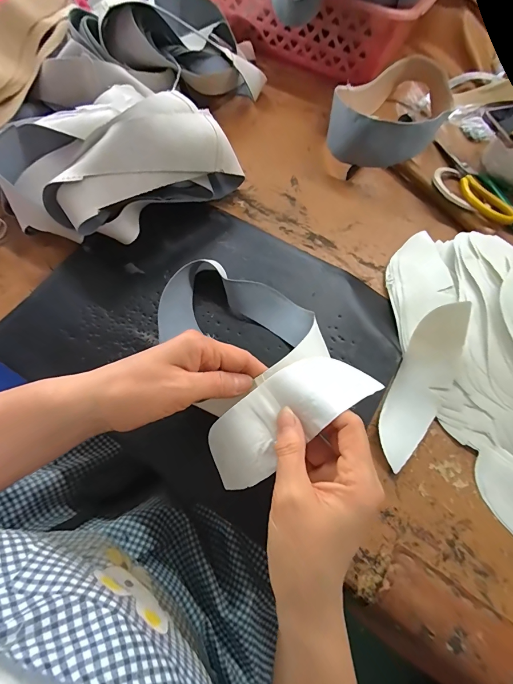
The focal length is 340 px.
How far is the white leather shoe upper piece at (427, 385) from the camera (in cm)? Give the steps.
Edges: (469, 301), (393, 474)
Physical size ~ 20.8 cm
Apparent size = sqrt((469 - 393)**2 + (474 - 301)**2) = 189 px
Distance = focal length * physical size / apparent size = 340 * 20.8 / 189 = 37.4 cm
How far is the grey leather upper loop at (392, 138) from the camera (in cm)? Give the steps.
Edges: (330, 111), (452, 111)
Physical size ~ 18.8 cm
Apparent size = 452 - 330 = 122 px
Distance = focal length * physical size / apparent size = 340 * 18.8 / 122 = 52.4 cm
